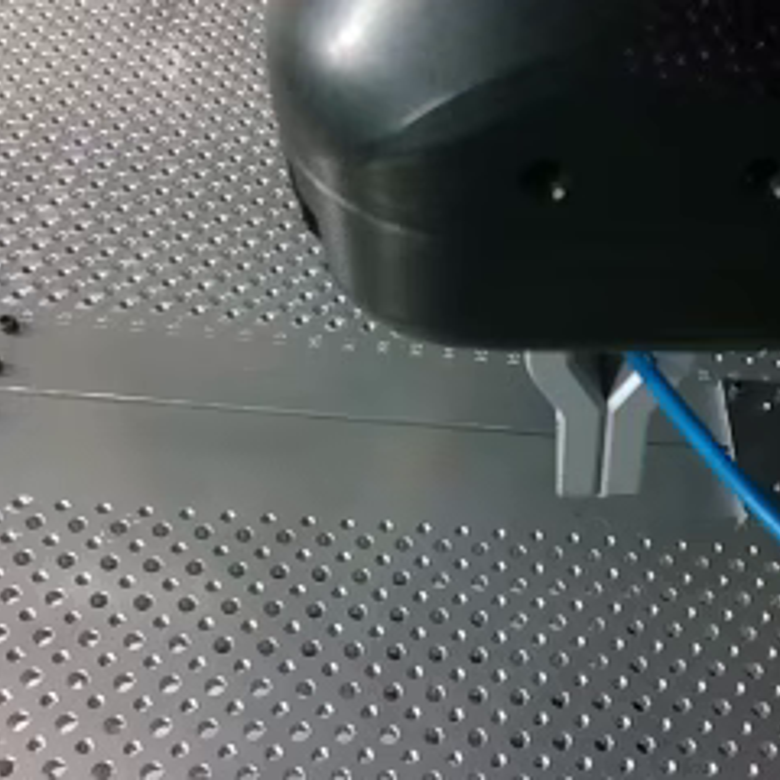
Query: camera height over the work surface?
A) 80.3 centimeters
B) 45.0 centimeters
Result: B
